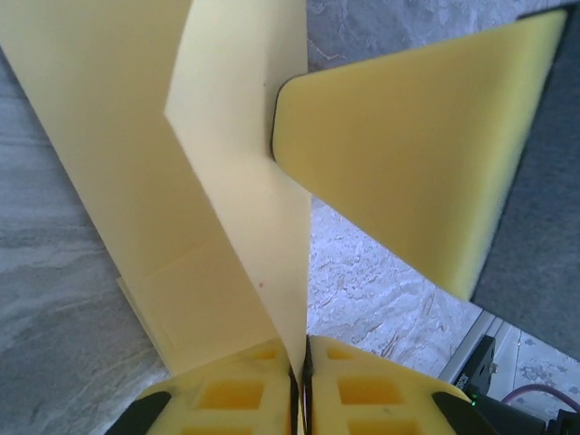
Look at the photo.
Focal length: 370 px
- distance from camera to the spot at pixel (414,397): 6.1 cm
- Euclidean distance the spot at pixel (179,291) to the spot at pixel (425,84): 6.6 cm
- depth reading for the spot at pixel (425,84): 4.6 cm
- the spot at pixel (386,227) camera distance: 5.4 cm
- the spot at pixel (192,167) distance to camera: 7.7 cm
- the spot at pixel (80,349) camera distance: 7.9 cm
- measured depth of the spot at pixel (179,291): 8.4 cm
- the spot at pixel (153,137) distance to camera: 7.3 cm
